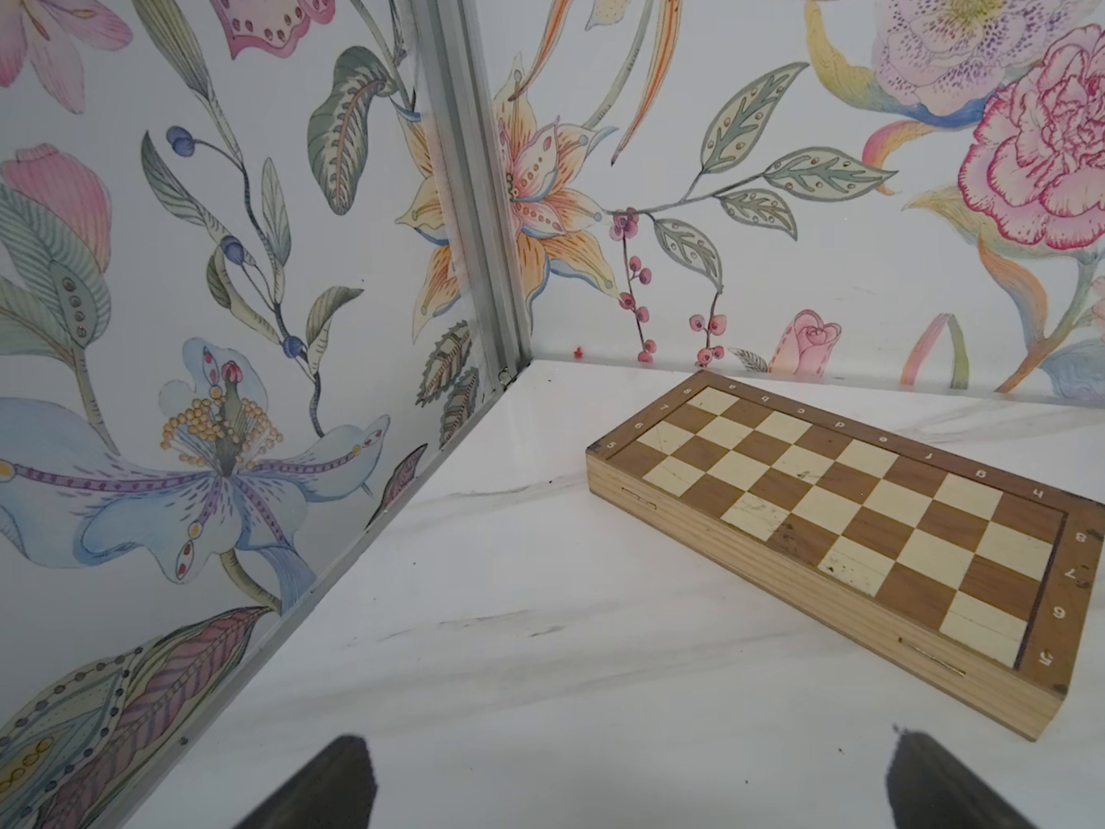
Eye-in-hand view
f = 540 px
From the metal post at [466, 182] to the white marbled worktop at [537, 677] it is 37.6 cm.
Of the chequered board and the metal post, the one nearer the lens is the chequered board.
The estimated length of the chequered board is 23.6 cm.
